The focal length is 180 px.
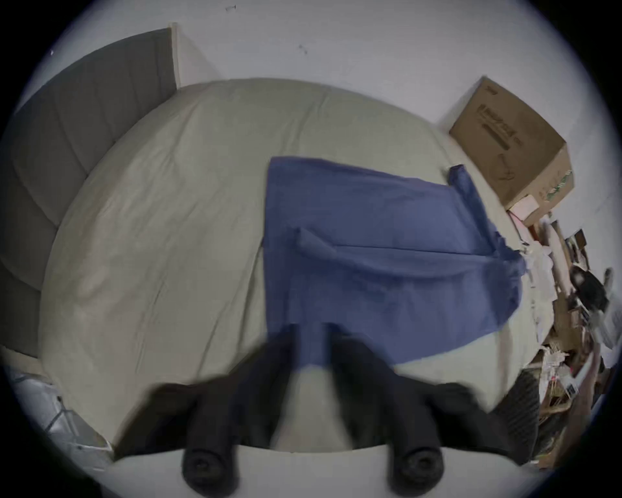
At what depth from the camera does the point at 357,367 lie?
0.07 m

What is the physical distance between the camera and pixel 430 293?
22.2cm

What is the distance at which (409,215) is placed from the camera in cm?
28.2

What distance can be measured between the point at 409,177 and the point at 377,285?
26.7 centimetres

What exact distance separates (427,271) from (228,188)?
0.32 m

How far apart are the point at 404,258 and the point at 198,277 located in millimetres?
264

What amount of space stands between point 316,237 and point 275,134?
253 mm

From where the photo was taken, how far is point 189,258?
186mm

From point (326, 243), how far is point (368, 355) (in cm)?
16.1

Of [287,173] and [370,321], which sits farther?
[287,173]

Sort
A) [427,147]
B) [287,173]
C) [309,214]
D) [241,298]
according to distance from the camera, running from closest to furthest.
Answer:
1. [241,298]
2. [309,214]
3. [287,173]
4. [427,147]

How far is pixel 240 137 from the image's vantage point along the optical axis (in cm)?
30.4

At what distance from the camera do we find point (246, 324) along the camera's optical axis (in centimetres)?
16.8

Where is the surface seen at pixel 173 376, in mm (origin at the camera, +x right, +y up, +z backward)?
(-142, -130, -124)

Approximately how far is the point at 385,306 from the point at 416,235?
0.443ft

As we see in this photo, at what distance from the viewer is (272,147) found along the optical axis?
0.981 feet

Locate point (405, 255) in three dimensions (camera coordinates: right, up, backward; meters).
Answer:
(0.134, -0.008, -0.241)

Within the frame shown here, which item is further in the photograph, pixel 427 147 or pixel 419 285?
pixel 427 147

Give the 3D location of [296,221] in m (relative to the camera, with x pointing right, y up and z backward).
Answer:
(-0.019, 0.037, -0.233)

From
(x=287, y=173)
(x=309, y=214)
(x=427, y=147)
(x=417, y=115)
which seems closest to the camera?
(x=309, y=214)

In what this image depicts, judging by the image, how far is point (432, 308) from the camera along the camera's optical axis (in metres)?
0.21

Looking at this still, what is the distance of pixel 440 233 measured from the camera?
28.1cm

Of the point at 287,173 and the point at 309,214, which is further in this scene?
the point at 287,173
